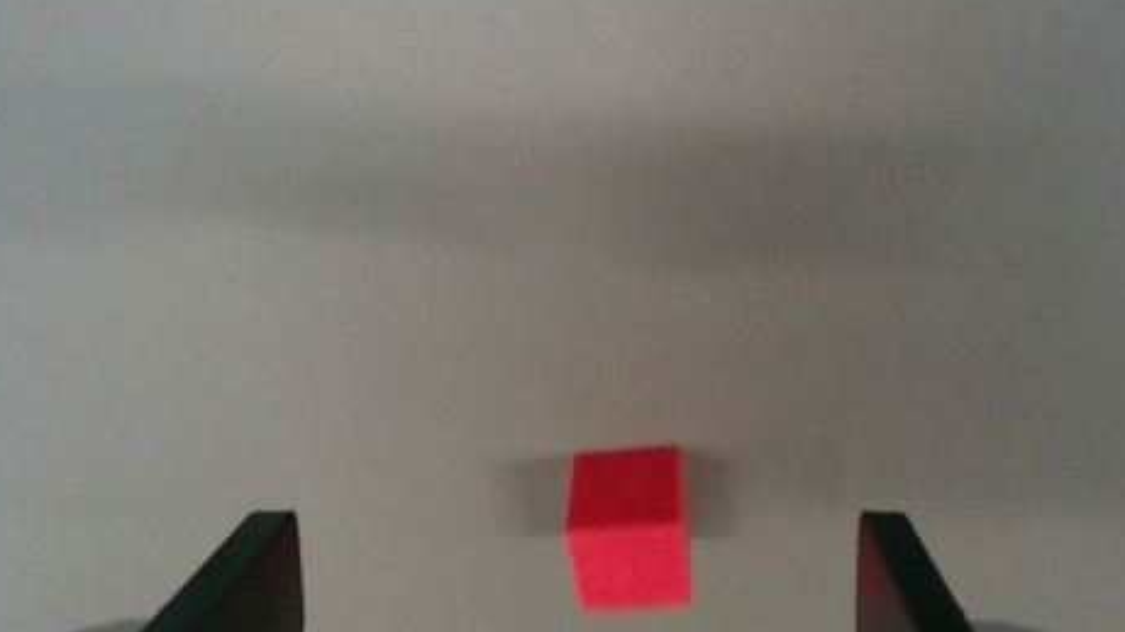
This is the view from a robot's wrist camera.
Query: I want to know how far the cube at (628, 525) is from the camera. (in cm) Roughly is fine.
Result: The camera is 27 cm from the cube at (628, 525).
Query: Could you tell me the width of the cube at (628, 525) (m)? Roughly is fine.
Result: Around 0.04 m, I'd say.
